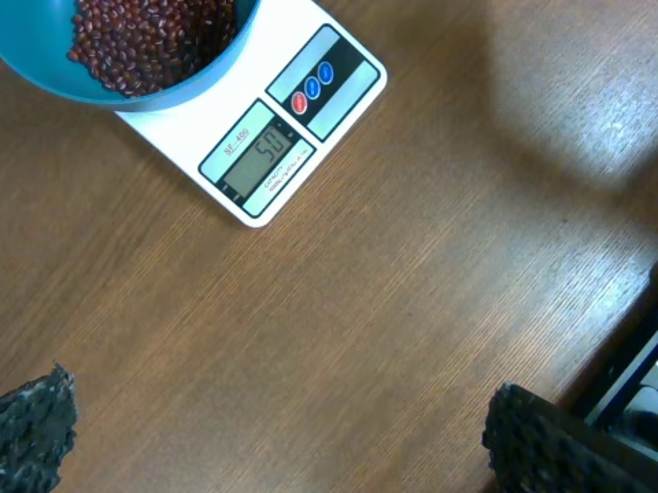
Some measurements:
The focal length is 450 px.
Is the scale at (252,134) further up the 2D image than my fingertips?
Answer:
Yes.
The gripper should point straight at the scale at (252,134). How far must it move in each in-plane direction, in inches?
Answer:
1.0 in to the left; 0.2 in up.
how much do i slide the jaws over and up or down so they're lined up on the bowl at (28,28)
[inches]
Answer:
6.2 in to the left; 2.9 in up.
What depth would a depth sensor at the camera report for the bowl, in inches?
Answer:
10.5 in.
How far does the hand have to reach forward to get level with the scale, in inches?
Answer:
9.8 in.
